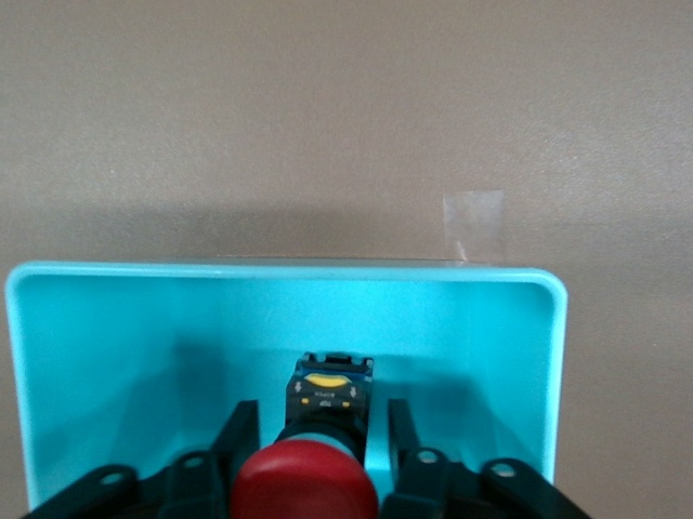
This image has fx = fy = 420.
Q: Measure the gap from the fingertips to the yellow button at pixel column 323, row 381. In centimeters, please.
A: About 3.3 centimeters.
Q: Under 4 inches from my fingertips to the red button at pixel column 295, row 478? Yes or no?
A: yes
